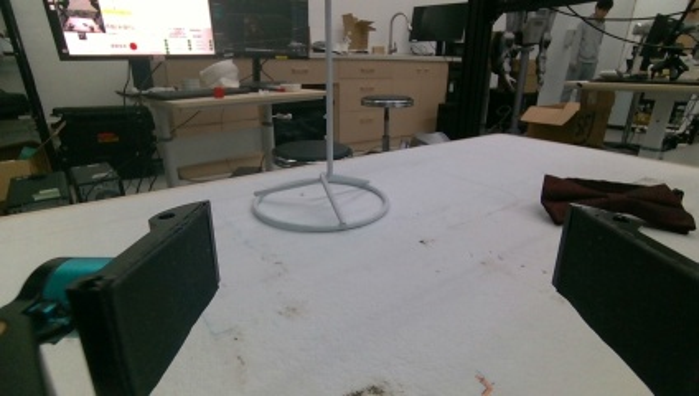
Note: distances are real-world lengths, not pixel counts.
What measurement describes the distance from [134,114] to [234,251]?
8.249ft

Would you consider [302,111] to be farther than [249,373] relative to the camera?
Yes

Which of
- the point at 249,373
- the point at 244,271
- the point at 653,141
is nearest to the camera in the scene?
the point at 249,373

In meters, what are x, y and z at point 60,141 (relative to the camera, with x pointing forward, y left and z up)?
(2.207, 1.796, 0.345)

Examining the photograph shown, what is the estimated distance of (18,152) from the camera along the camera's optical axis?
1946 millimetres

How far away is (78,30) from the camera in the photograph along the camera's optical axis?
1.320 meters

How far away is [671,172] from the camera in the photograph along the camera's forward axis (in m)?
0.496

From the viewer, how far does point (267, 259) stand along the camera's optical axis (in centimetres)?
25.7

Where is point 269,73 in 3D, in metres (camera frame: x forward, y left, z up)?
(2.381, 0.525, 0.822)

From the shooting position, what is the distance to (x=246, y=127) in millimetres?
2013

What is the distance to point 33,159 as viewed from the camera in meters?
1.856

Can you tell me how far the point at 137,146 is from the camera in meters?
2.405

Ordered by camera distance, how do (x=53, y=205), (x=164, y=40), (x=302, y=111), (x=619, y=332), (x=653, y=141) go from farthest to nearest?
(x=302, y=111) → (x=653, y=141) → (x=164, y=40) → (x=53, y=205) → (x=619, y=332)

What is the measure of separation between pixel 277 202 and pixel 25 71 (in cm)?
281.8

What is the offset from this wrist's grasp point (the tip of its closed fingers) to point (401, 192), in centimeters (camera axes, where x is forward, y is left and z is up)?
(28.7, -4.9, 1.1)

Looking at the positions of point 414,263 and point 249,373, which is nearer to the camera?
point 249,373

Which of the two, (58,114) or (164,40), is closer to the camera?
(164,40)

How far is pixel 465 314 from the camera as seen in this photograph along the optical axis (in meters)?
0.203

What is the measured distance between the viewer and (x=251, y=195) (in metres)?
0.383

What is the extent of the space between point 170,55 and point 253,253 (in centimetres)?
163.0

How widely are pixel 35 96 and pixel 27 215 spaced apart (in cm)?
258.5

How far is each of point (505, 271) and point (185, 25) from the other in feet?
5.769

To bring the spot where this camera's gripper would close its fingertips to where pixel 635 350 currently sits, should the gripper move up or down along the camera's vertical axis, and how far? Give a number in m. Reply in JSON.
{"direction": "down", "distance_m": 0.023}

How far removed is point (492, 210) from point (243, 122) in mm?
2049

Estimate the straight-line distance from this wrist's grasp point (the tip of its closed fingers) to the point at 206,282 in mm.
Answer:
54

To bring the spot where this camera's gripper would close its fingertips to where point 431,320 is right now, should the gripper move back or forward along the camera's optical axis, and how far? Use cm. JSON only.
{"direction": "forward", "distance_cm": 8.6}

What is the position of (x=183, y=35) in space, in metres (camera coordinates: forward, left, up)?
(1.578, 0.731, 0.716)
